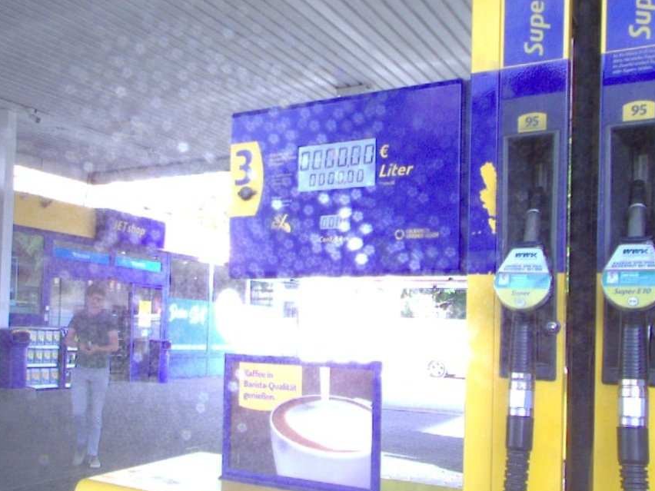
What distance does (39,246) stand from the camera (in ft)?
54.4

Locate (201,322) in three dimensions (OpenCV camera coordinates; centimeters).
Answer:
(-316, 185, 1848)

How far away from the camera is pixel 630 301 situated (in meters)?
1.24

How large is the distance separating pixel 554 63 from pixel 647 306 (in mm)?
383

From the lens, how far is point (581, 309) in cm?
129

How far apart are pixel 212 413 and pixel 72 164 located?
23.3 feet

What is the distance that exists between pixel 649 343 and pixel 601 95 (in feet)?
1.45

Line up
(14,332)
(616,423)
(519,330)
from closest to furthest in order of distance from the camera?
(519,330)
(616,423)
(14,332)

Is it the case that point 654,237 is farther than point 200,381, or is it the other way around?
point 200,381

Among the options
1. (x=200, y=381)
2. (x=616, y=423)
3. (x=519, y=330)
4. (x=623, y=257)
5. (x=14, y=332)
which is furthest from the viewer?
(x=200, y=381)

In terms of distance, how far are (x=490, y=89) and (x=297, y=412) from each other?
39.9 feet

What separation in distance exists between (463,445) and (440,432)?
115 centimetres

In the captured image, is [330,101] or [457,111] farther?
[330,101]

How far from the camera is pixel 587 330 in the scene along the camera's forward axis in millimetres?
1282

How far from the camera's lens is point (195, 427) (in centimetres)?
1047

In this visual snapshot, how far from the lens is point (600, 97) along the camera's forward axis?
56.7 inches

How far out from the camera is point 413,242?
1282mm

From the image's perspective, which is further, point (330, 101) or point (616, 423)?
point (616, 423)

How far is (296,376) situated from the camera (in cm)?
2132

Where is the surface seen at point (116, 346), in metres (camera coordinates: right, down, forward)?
(-2.21, 1.01, 7.62)

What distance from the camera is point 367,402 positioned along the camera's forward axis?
51.9 ft

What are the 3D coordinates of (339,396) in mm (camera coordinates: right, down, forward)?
(232, 3181, 16470)

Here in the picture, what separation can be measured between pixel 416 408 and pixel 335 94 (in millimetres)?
14285
